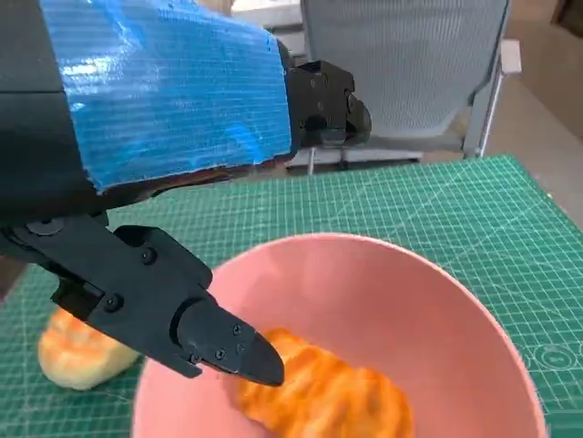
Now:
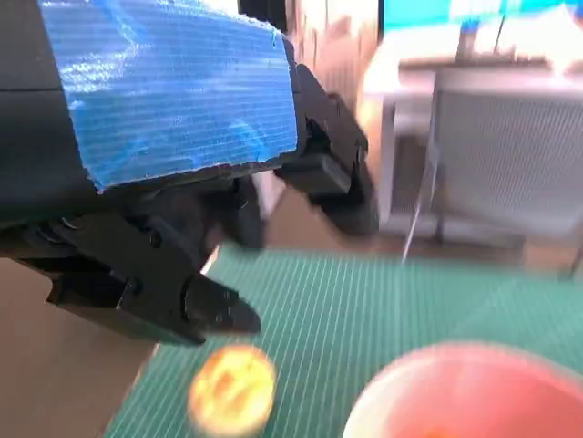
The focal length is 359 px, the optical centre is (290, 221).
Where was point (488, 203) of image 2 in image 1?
[374, 119]
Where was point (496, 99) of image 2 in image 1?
[363, 9]
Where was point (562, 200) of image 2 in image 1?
[436, 106]
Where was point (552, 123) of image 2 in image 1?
[417, 29]
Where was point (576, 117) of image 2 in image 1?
[436, 20]
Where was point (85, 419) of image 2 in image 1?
out of view
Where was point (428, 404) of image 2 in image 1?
[273, 298]
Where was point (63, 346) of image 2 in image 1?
out of view
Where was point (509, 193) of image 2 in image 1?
[391, 107]
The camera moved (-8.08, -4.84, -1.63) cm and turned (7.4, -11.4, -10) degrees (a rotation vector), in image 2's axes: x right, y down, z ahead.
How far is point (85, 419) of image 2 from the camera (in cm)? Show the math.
Match in image 1: out of view, so can't triangulate
Estimated depth ≈ 106.2 cm
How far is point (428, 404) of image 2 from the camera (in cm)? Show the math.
Match in image 1: (273, 298)
Lens distortion: small
With the camera's turn undone = (273, 298) rotated by (-7.4, 11.4, 10) degrees = (327, 351)
Shift in x = 327 − 428 = -101 px
Pixels from centre = 327 − 290 = 37 px
Depth = (focal length × move right − pixels from centre × move ahead) / shift = (359 × (-8.08) − 37 × (-1.63)) / (-101) = (-2900.72 − (-60.31)) / (-101) = -2840.41 / (-101) = 28.1 cm
